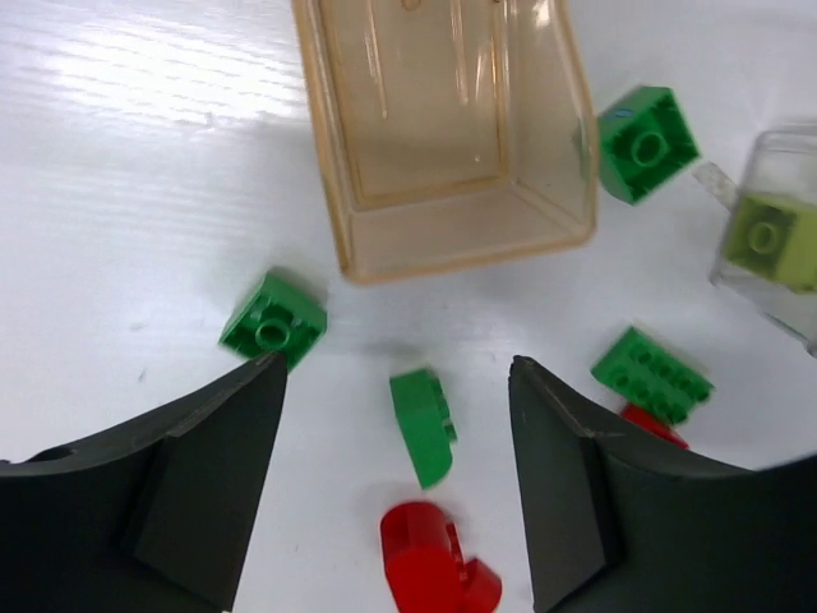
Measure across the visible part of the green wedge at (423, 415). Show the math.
Real size ≈ 5.2 cm
Endpoints: (409, 371), (444, 477)
Size in the image = sqrt((444 - 409)^2 + (477 - 371)^2) = 112 px
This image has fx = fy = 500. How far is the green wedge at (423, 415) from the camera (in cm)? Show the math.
Distance from the camera = focal length * real size / size in the image = 500 * 5.2 / 112 = 23.2 cm
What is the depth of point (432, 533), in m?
0.266
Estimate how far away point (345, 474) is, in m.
0.268
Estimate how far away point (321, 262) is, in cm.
21.5
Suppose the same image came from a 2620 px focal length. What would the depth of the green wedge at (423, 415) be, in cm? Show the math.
Distance from the camera = focal length * real size / size in the image = 2620 * 5.2 / 112 = 121.6 cm
